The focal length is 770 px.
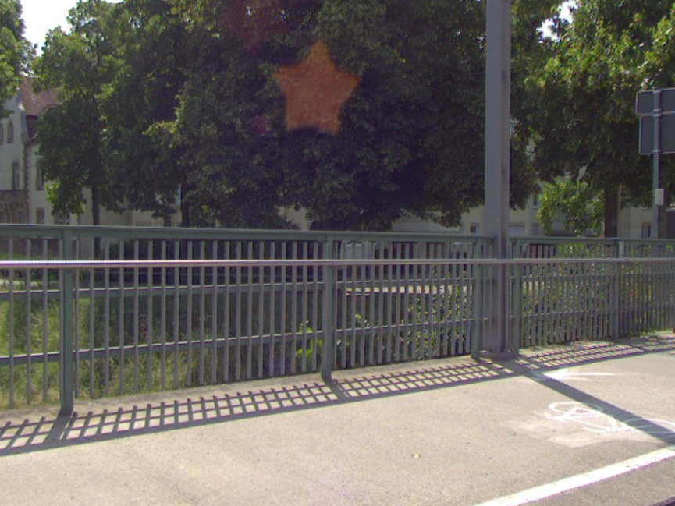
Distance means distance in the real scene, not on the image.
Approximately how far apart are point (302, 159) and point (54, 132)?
1496 centimetres

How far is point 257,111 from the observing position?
822 inches

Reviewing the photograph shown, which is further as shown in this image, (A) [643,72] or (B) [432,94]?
(B) [432,94]

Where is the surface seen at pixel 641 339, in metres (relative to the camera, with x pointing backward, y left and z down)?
(-10.29, -3.83, 1.06)

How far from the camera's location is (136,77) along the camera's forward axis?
2704cm

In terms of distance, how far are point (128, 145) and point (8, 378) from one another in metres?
8.08

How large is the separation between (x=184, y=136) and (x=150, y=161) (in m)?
9.44

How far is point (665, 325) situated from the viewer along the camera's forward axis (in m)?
11.1

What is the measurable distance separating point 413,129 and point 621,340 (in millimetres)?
10635

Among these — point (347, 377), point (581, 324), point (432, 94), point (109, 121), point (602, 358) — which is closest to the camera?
point (602, 358)

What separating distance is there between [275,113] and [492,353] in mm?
11366

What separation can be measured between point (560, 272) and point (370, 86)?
38.4 feet

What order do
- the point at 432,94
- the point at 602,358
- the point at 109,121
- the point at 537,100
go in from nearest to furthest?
the point at 602,358, the point at 537,100, the point at 432,94, the point at 109,121

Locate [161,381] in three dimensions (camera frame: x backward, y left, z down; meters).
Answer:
(-18.00, 4.15, 2.91)

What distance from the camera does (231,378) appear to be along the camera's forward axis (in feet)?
54.3

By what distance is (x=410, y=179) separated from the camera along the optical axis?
21.1 m

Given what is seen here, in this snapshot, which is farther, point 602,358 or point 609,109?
point 609,109

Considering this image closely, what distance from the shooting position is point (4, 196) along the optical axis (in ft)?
192

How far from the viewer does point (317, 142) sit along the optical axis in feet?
61.9

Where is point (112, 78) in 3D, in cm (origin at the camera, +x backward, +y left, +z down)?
(-2692, 804, -600)

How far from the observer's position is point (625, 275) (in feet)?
34.0

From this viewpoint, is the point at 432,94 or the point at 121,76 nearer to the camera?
the point at 432,94

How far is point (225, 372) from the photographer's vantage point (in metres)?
17.1
